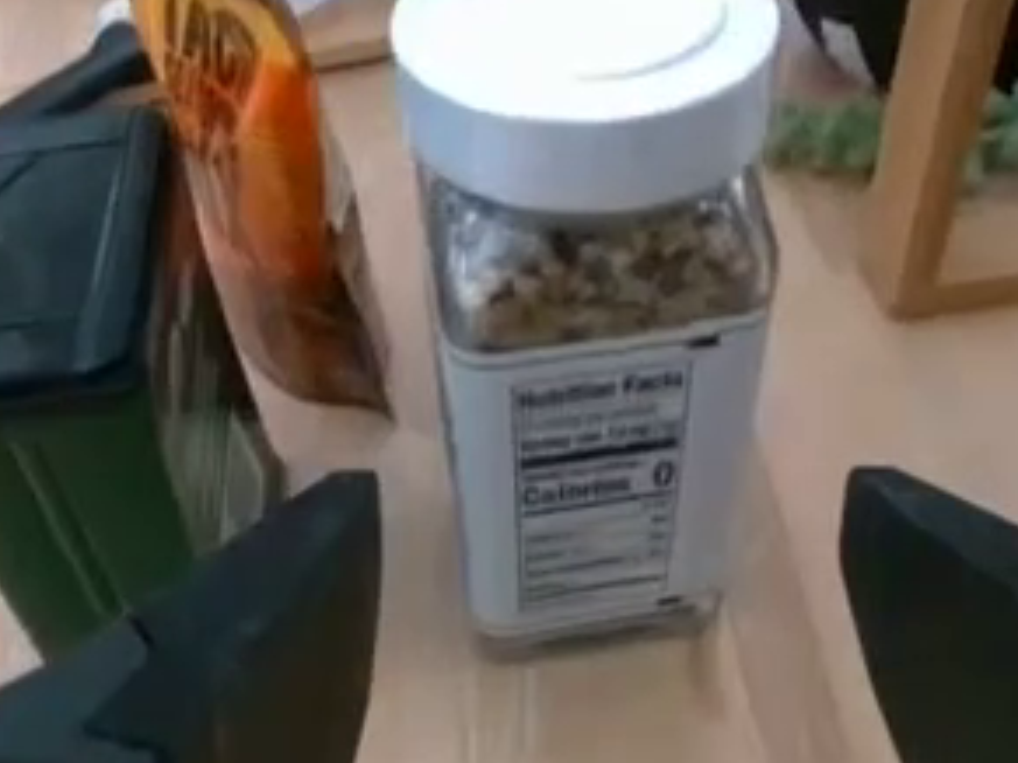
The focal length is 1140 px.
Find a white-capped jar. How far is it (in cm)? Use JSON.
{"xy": [578, 33], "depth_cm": 12.6}
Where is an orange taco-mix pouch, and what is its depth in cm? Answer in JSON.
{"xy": [222, 36], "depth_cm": 18.5}
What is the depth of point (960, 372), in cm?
23.0
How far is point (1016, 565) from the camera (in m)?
0.08
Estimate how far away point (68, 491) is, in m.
0.14
